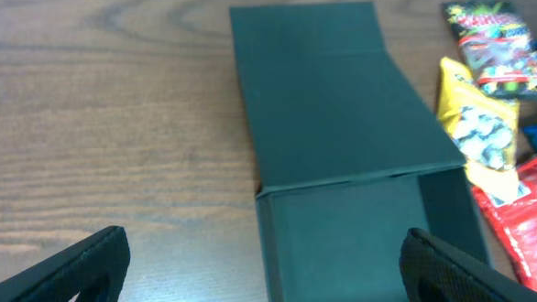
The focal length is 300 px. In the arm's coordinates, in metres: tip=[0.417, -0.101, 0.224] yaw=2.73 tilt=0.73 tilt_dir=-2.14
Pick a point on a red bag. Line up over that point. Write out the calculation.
Red bag: pixel (521, 219)
Going straight down, the gripper lands at: (231, 223)
Gap right in the image ≈ 0.327 m
Gap up in the image ≈ 0.005 m
Image right, in the arm's axes = (cos(yaw), sin(yaw)) = (cos(2.73), sin(2.73)) = (-0.916, 0.400)
Image up, in the arm's axes = (-sin(yaw), cos(yaw)) = (-0.400, -0.916)
Move = gap right * image right + gap up * image up = 0.327 * (-0.916, 0.400) + 0.005 * (-0.400, -0.916) = (-0.302, 0.126) m
Target = tip + move = (0.417, -0.101) + (-0.302, 0.126) = (0.115, 0.025) m
Distance to move = sqrt((-0.302)^2 + 0.126^2) = 0.327 m
Lined up before moving (within 0.02 m)? 0.327 >= 0.02, so no
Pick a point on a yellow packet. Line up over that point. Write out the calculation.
Yellow packet: pixel (478, 118)
Going straight down, the gripper lands at: (231, 223)
Gap right in the image ≈ 0.288 m
Gap up in the image ≈ 0.121 m
Image right, in the arm's axes = (cos(yaw), sin(yaw)) = (cos(2.73), sin(2.73)) = (-0.916, 0.400)
Image up, in the arm's axes = (-sin(yaw), cos(yaw)) = (-0.400, -0.916)
Move = gap right * image right + gap up * image up = 0.288 * (-0.916, 0.400) + 0.121 * (-0.400, -0.916) = (-0.312, 0.004) m
Target = tip + move = (0.417, -0.101) + (-0.312, 0.004) = (0.105, -0.097) m
Distance to move = sqrt((-0.312)^2 + 0.004^2) = 0.312 m
Lined up before moving (within 0.02 m)? 0.312 >= 0.02, so no
